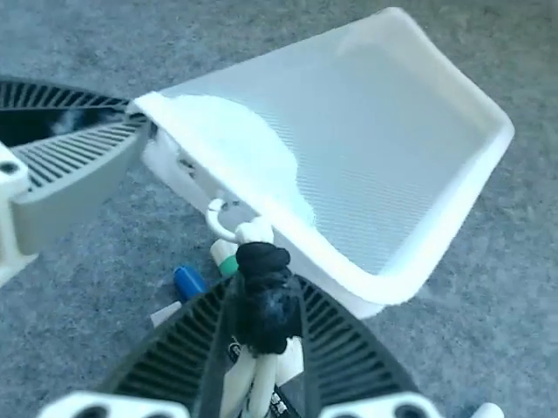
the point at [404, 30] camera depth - 12 in
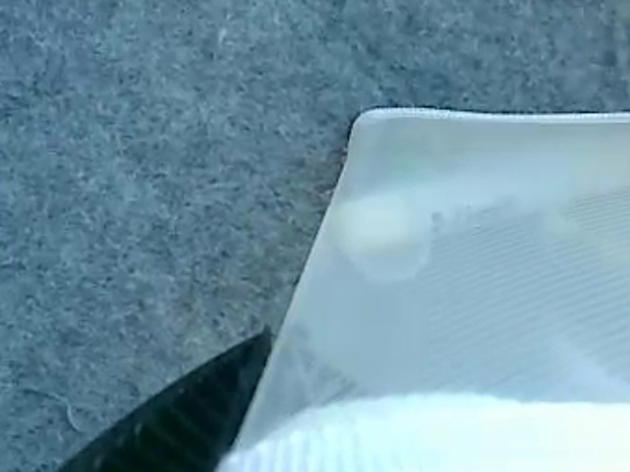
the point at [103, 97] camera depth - 10 in
